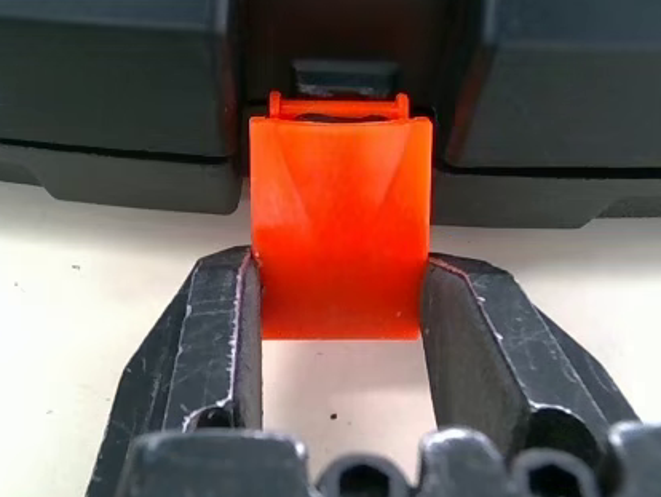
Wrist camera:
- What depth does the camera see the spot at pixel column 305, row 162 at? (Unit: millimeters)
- It's about 95 millimeters away.
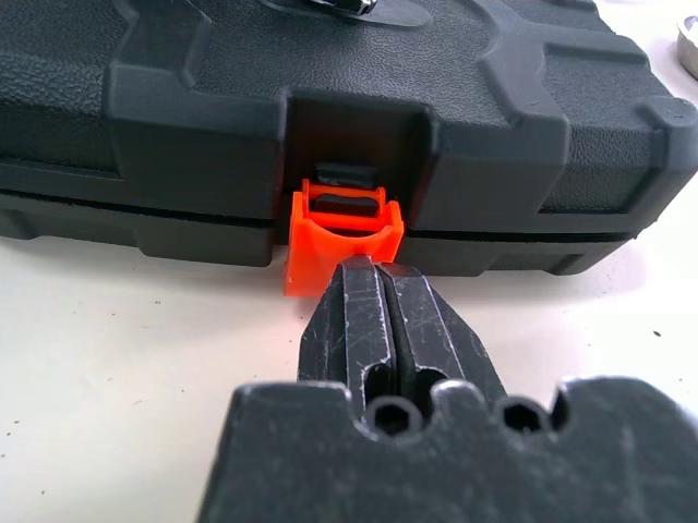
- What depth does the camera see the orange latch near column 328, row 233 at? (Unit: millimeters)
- It's about 104 millimeters away.
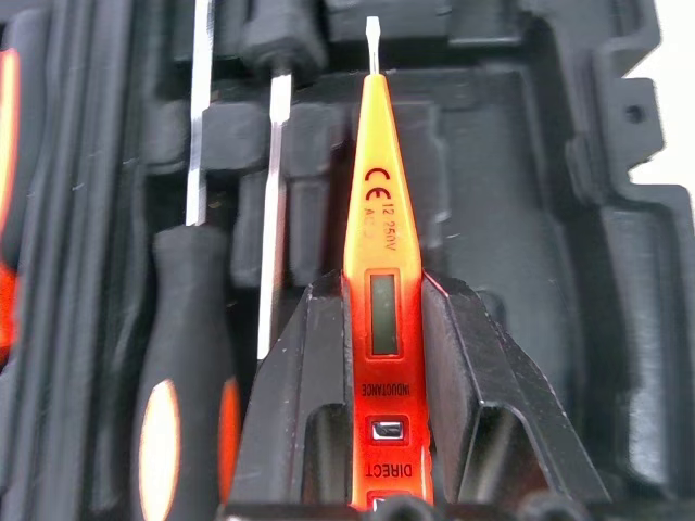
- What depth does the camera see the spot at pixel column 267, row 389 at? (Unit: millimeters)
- It's about 63 millimeters away.
